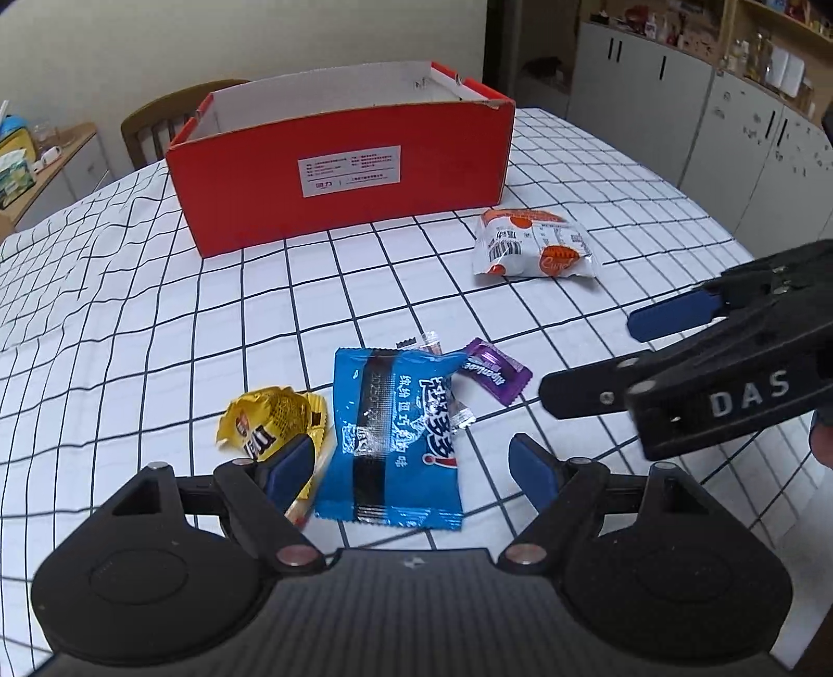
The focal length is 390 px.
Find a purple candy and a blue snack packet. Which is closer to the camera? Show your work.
Purple candy: pixel (497, 370), depth ≈ 22.2 cm
Blue snack packet: pixel (396, 438), depth ≈ 17.2 cm
Compare the depths: 17.2 < 22.2
Answer: blue snack packet
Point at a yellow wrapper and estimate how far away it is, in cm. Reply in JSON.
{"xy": [271, 417], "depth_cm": 16.1}
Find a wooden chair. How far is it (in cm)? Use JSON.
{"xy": [156, 125], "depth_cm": 82.7}
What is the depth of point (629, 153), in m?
1.856
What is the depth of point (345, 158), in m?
0.270
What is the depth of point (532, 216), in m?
0.287
